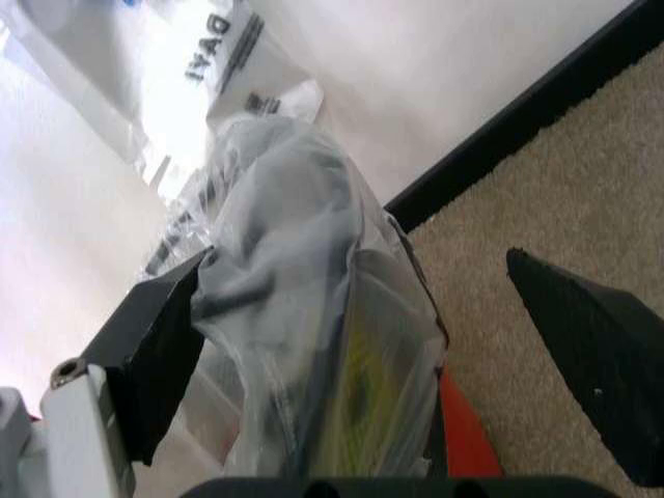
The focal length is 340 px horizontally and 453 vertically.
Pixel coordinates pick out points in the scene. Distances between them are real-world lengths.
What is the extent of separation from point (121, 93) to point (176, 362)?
28.4 centimetres

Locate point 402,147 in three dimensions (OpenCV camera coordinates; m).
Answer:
(0.091, -0.099, 0.425)

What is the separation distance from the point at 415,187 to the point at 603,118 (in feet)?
0.672

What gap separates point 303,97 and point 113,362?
324 mm

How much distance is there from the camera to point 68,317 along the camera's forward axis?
1.936ft

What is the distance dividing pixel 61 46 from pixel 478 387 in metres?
0.422

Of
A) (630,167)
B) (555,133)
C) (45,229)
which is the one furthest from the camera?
(45,229)

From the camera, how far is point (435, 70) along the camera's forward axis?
375mm

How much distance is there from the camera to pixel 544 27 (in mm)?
352

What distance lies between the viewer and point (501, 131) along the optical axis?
406 millimetres

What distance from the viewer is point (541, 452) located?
0.270m

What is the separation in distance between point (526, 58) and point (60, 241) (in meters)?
0.648

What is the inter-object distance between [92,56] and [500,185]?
434 mm

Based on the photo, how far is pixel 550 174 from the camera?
375mm

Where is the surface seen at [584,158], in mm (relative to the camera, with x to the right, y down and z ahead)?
(271, -75, 357)

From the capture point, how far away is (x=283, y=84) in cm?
34.6

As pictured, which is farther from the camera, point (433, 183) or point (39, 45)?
point (433, 183)

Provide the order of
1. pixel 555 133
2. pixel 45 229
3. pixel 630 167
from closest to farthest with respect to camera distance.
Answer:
pixel 630 167 → pixel 555 133 → pixel 45 229

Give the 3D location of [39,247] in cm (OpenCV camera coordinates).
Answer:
(-43.8, -0.6, 50.5)

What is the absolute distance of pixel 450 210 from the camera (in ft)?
1.475

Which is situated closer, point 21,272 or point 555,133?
point 555,133

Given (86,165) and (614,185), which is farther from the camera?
(86,165)

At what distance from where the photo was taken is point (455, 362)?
352mm
